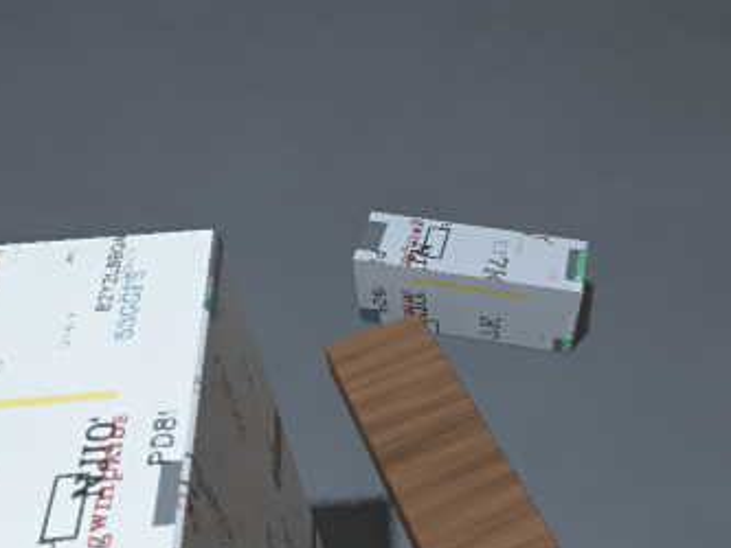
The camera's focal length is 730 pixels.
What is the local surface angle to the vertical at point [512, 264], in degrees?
90
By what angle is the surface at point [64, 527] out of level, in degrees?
0
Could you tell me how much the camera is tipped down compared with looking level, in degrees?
46
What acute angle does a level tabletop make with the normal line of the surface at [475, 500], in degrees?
90
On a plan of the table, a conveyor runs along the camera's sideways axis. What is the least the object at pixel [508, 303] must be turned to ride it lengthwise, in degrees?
16
